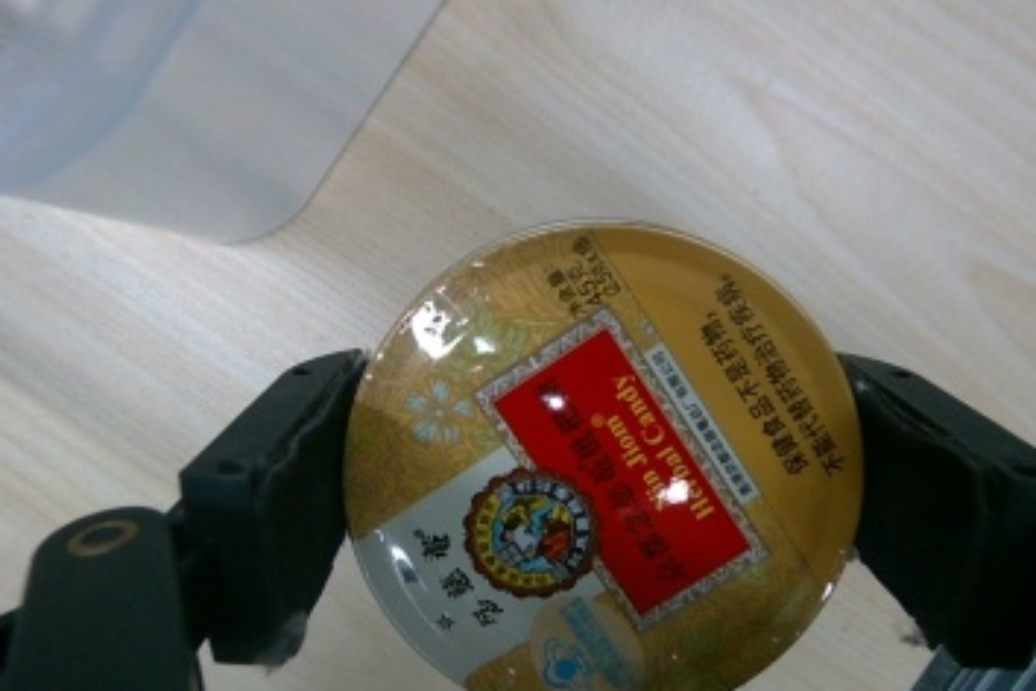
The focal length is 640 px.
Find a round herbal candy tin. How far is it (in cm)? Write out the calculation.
Pixel: (604, 449)
Edges: (346, 461), (861, 461)
Size in the image = 861 - 346 = 515 px
Actual size ≈ 6.2 cm
Distance = focal length · actual size / size in the image = 640 · 6.2 / 515 = 7.7 cm
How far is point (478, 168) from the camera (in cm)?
18.0
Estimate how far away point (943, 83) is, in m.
0.184
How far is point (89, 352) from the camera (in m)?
0.179
